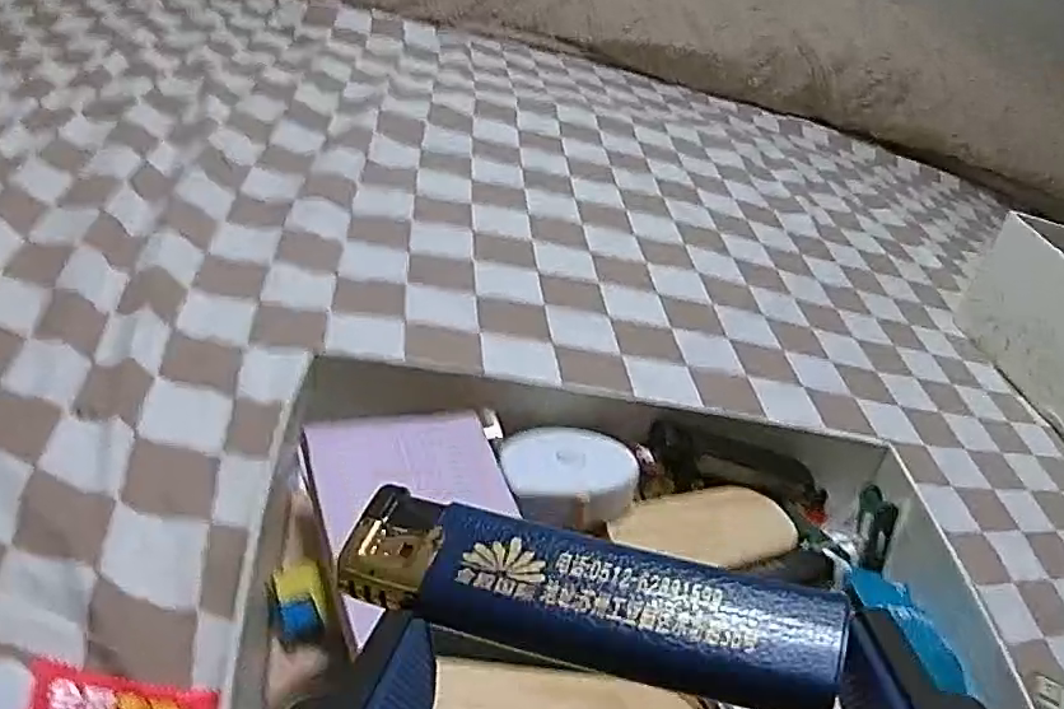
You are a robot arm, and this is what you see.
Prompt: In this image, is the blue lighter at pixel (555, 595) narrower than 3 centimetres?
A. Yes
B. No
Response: A. Yes

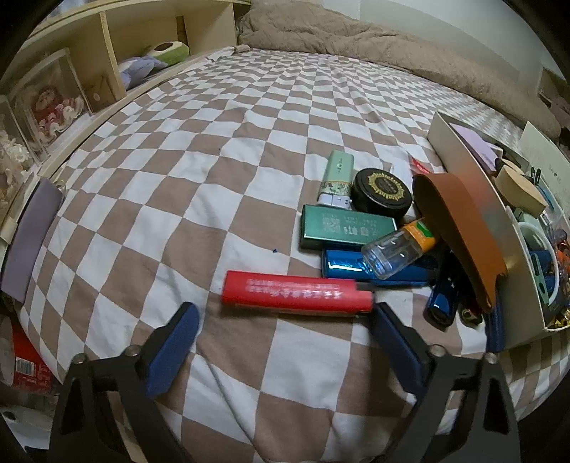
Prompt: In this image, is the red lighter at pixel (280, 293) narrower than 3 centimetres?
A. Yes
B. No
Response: A. Yes

